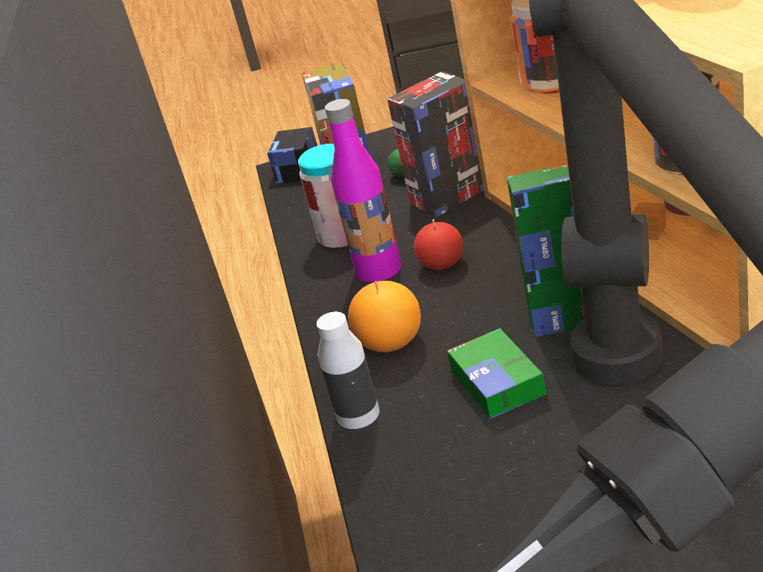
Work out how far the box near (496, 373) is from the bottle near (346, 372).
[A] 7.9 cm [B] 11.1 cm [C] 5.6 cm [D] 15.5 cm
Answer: [D]
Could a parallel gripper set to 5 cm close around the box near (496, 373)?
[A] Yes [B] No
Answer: [B]
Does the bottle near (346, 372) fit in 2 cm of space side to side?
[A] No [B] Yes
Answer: [A]
